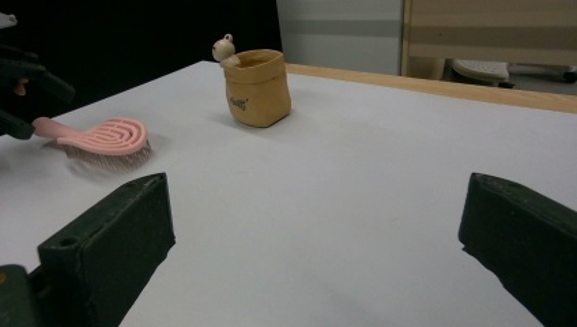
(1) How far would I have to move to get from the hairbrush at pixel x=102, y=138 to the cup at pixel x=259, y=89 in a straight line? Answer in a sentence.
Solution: They're about 0.199m apart.
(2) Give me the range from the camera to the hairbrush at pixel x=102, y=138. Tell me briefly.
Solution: About 0.355m.
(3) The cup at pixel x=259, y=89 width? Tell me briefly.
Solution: Maybe 0.076m.
